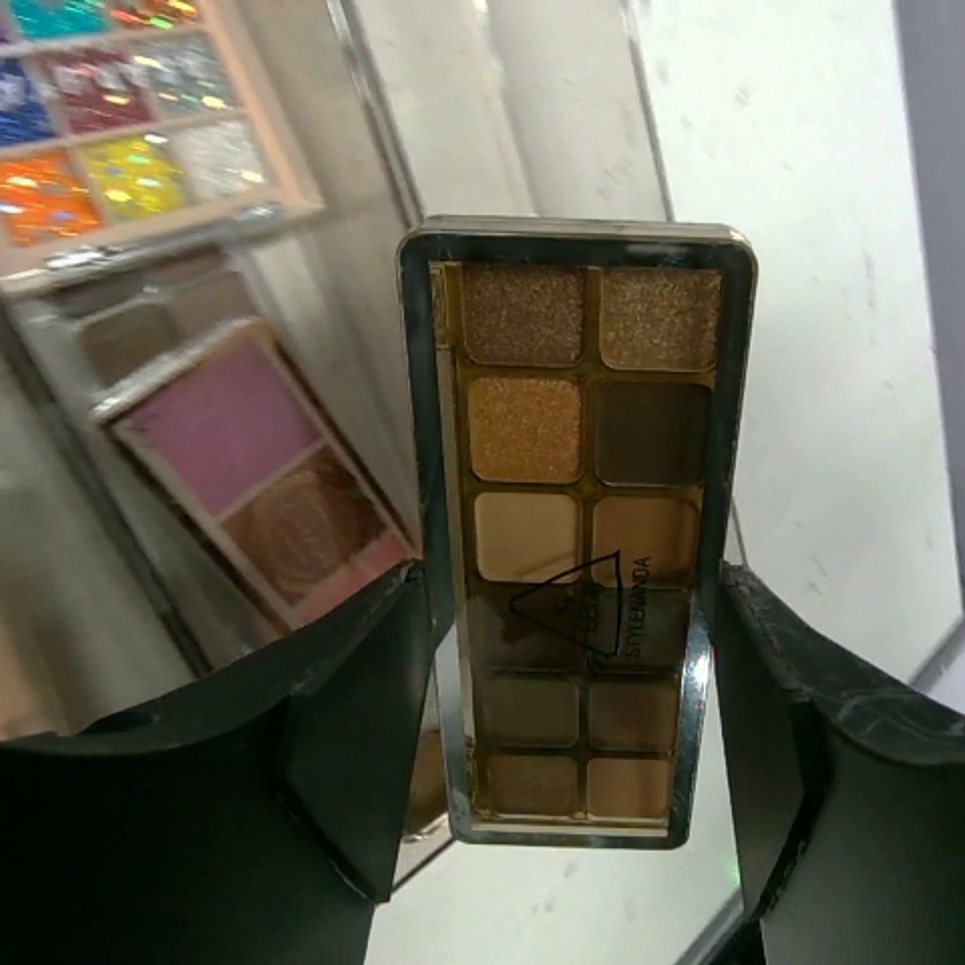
Can the hand, opened 1 in, get around the brown eyeshadow palette at pixel (580, 346)? True or false? -> False.
depth from camera for the brown eyeshadow palette at pixel (580, 346) -> The camera is 4.8 in from the brown eyeshadow palette at pixel (580, 346).
